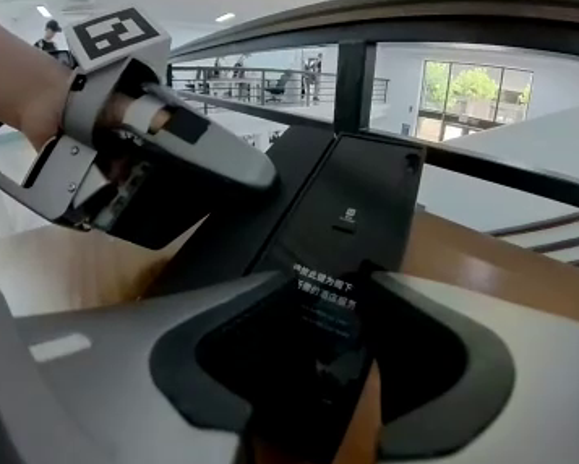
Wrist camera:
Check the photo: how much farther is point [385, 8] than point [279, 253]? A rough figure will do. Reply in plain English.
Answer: The gap is 11 centimetres.
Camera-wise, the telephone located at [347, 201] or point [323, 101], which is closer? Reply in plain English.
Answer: I'd say the telephone located at [347, 201].
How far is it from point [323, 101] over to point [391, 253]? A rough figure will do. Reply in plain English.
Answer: Roughly 565 centimetres in a straight line.
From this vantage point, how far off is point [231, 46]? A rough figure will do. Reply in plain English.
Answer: Somewhere near 58 centimetres.
